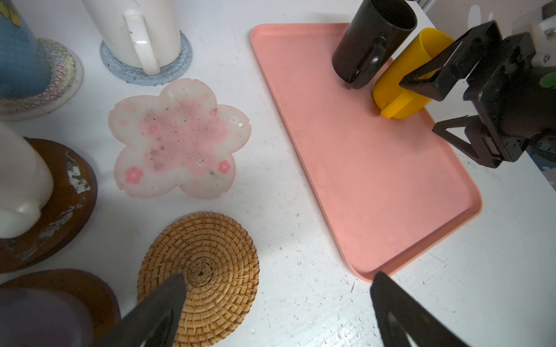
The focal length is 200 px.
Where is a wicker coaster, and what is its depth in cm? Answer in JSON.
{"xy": [217, 240], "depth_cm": 19.7}
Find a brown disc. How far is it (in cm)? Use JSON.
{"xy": [69, 195], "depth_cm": 17.4}
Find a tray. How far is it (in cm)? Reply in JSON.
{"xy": [376, 180], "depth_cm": 27.8}
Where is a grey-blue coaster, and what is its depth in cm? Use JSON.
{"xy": [181, 65], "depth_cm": 26.2}
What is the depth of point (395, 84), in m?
0.279
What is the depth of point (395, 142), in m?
0.314
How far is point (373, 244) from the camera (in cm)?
24.2
